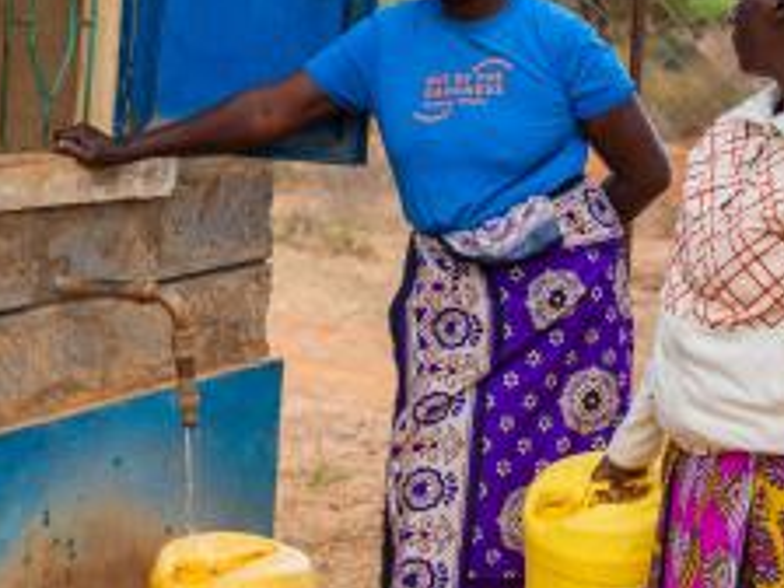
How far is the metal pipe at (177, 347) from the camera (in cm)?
372.5
